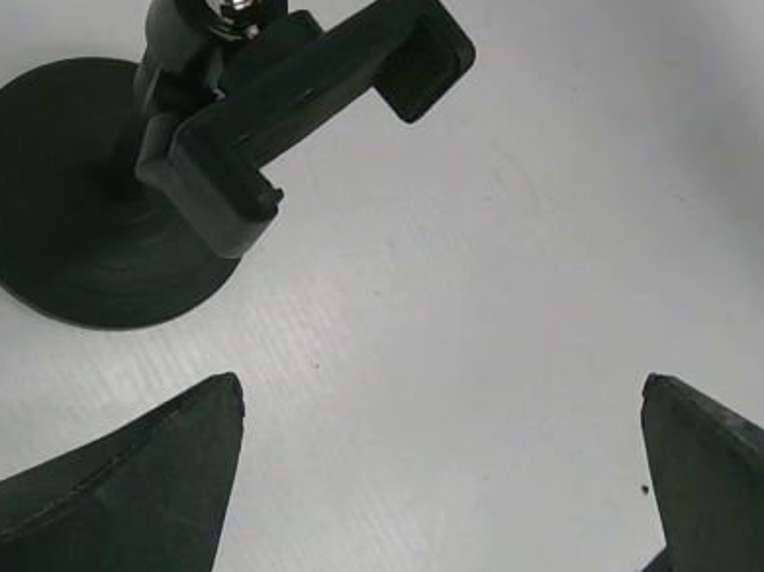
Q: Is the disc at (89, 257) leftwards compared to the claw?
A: yes
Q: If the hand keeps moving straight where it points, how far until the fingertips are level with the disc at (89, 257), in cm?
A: 12.0
